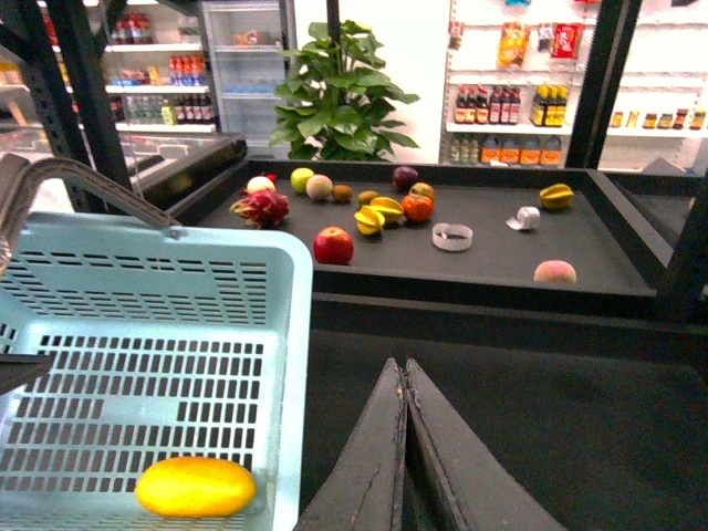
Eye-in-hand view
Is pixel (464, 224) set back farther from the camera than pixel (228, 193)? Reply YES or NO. NO
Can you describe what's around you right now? I'm in what looks like a shop, with a light-coloured plastic basket beside me that has one yellow fruit in it. Ahead is a dark display counter with assorted fruit and a couple of small white items on it. Behind that are a leafy green plant and shelves stocked with bottles and packets.
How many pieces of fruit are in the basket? Just one.
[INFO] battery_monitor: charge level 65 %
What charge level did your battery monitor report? The battery monitor reported a charge level of 65%.
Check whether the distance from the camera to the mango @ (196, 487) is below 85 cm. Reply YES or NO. YES
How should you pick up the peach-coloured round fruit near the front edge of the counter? Close the gripper gently around its sides so it doesn't get bruised.
